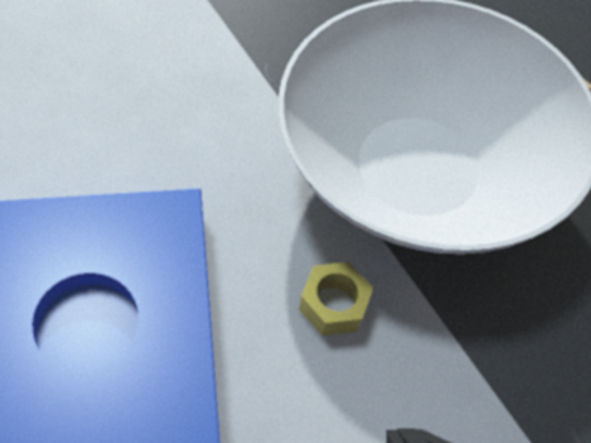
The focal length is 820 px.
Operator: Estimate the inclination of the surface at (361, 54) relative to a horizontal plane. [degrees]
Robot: 47 deg
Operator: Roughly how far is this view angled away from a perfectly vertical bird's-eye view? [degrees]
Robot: 32 deg
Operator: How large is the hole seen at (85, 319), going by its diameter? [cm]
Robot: 2.5 cm
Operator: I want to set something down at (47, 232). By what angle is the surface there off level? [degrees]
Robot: 0 deg
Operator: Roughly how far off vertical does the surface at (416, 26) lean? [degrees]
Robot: 35 deg
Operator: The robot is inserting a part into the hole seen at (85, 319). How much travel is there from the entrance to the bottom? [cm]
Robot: 0.6 cm
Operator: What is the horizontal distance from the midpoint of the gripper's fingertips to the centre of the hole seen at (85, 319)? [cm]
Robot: 4.2 cm
